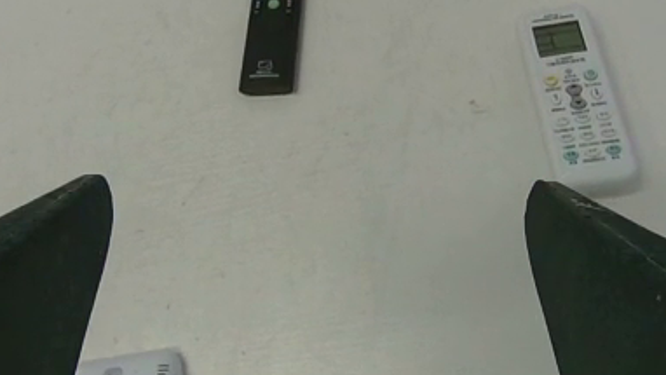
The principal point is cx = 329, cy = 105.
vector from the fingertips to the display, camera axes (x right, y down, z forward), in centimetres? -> (15.2, -6.2, 30.2)
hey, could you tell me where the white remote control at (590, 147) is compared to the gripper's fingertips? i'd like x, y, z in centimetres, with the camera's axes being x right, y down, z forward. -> (16.0, 0.6, 26.3)
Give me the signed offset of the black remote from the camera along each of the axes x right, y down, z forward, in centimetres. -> (-4.2, -2.6, 48.7)
